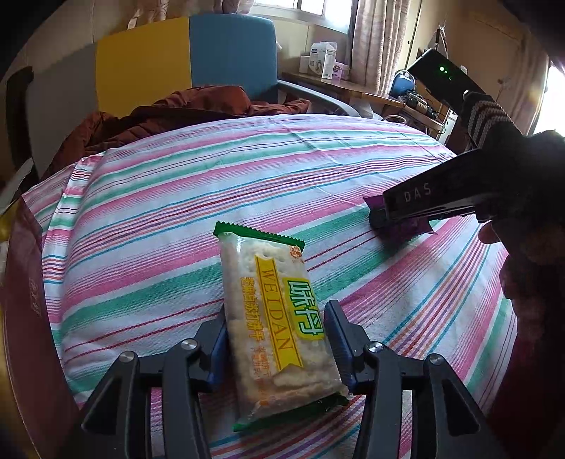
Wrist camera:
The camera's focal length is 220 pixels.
1. I'd like to know how much farther pixel column 310, row 74 is than pixel column 257, row 163 from where the camera is. I need it in centimeters.
71.1 centimetres
2. Say which is nearer to the lens: pixel column 141, row 320 or pixel column 325, row 222.
Pixel column 141, row 320
3. I need to know: is pixel column 296, row 308 nearer the camera than pixel column 424, row 404 is? Write 1 for yes and 0 for no.
0
